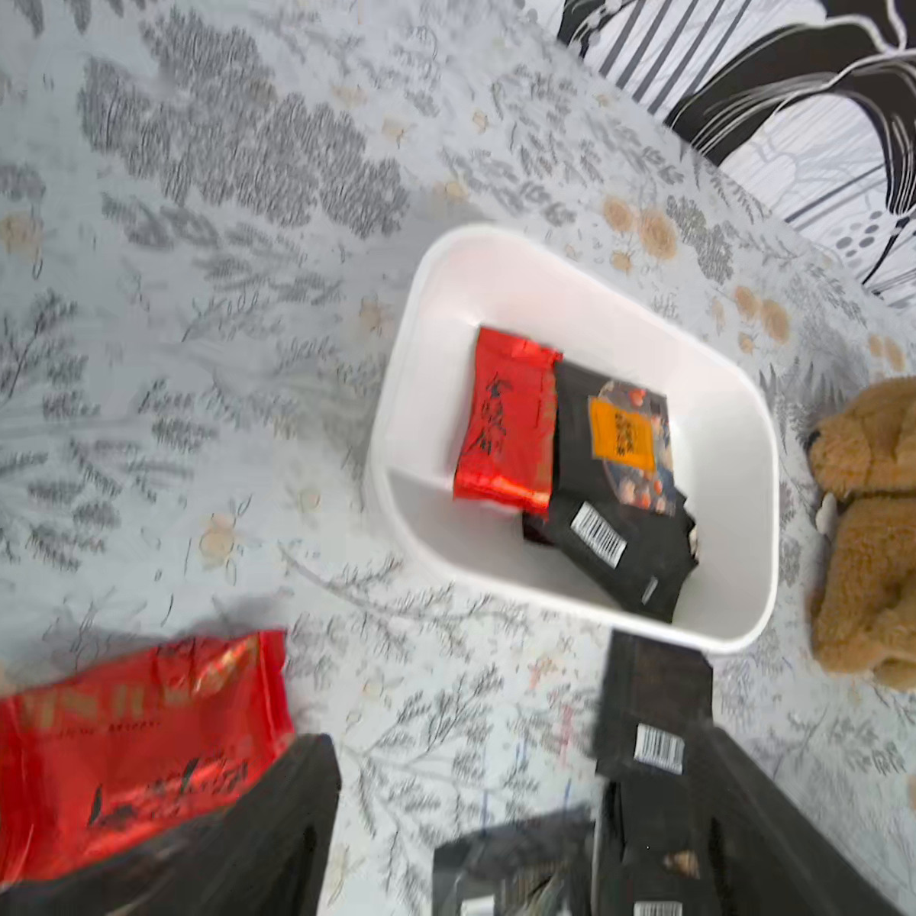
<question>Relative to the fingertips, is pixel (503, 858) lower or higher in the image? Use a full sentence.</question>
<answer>Pixel (503, 858) is lower in the image.</answer>
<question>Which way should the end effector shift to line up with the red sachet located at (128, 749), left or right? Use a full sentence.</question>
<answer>In the photo, the red sachet located at (128, 749) is found to the left of the gripper.</answer>
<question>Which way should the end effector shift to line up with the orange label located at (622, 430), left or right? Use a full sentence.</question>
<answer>In the photo, the orange label located at (622, 430) is found to the right of the gripper.</answer>
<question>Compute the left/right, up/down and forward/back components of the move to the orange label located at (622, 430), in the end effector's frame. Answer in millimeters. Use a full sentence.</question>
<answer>The hand-frame displacement from the fingertips to the orange label located at (622, 430) is 75 mm to the right, 38 mm down and 226 mm forward.</answer>
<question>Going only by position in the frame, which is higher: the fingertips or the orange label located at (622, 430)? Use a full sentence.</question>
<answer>In the frame, the orange label located at (622, 430) appears higher than the fingertips.</answer>
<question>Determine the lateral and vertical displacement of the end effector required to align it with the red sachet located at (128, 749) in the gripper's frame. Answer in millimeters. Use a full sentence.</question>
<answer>To line the gripper up with the red sachet located at (128, 749) in its own frame, it should move 130 mm to the left and 77 mm down.</answer>
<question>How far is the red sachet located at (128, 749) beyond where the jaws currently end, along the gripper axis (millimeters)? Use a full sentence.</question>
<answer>The axial distance from the jaws to the red sachet located at (128, 749) is 56 mm.</answer>
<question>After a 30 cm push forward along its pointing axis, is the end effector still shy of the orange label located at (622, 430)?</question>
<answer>no</answer>
